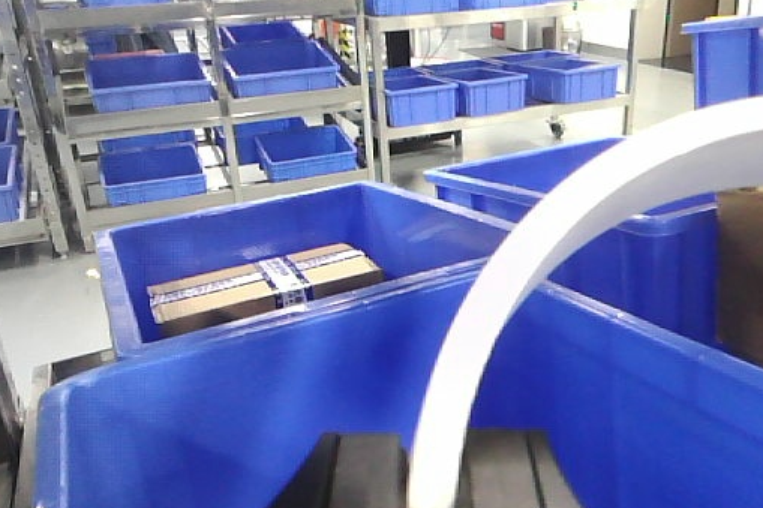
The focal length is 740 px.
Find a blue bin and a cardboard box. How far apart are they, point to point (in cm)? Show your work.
Blue bin: at (652, 265), depth ≈ 61.2 cm
Cardboard box: at (233, 294), depth ≈ 78.5 cm
Difference in the image plane ≈ 38.9 cm
Depth difference = 78.5 − 61.2 = 17.3 cm
Distance = √(difference in the image plane² + depth difference²) = √(38.9² + 17.3²) = 42.6 cm
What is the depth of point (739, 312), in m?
0.60
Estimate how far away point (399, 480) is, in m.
0.10
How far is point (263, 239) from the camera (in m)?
0.93
